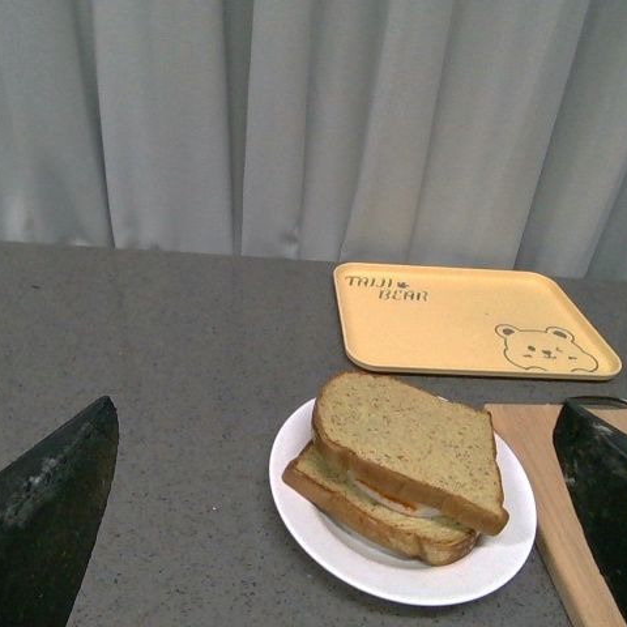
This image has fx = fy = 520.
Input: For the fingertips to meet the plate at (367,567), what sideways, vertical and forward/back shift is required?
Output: 4.6 cm right, 23.7 cm down and 13.4 cm forward
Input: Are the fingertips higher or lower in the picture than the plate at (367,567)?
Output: higher
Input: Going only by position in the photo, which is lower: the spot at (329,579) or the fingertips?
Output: the spot at (329,579)
